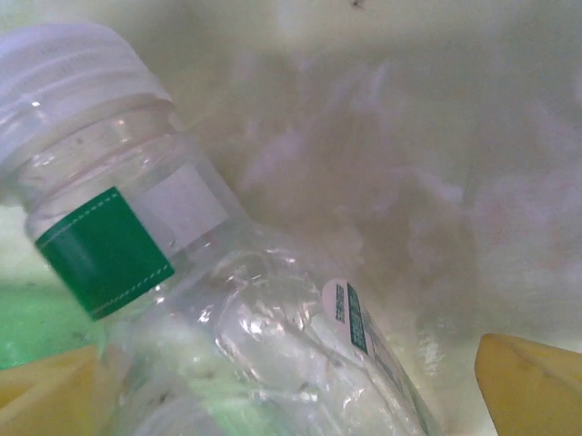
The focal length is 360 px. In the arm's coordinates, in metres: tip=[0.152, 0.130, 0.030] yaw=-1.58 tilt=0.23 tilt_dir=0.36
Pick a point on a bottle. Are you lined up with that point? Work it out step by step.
Bottle: pixel (231, 341)
Where the gripper would land: (300, 357)
Offset right in the picture ≈ -0.013 m
Offset up in the picture ≈ 0.014 m
Picture right, in the arm's axes = (cos(yaw), sin(yaw)) = (cos(-1.58), sin(-1.58)) = (-0.009, -1.000)
Picture up, in the arm's axes = (-sin(yaw), cos(yaw)) = (1.000, -0.009)
Move = offset right × picture right + offset up × picture up = -0.013 × (-0.009, -1.000) + 0.014 × (1.000, -0.009) = (0.014, 0.013) m
Target = tip + move = (0.152, 0.130) + (0.014, 0.013) = (0.166, 0.143) m
Distance to move = √(0.014² + 0.013²) = 0.019 m
Lined up (within 0.02 m)? 0.019 < 0.02, so yes
